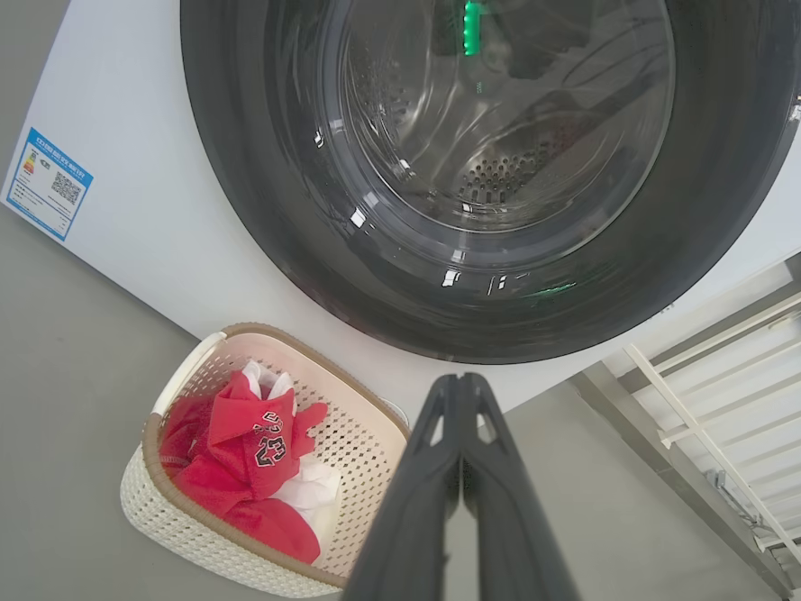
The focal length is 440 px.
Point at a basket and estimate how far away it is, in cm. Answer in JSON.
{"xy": [360, 433], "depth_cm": 56.3}
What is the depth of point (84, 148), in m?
0.41
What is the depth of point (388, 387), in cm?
56.6
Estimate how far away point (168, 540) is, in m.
0.36
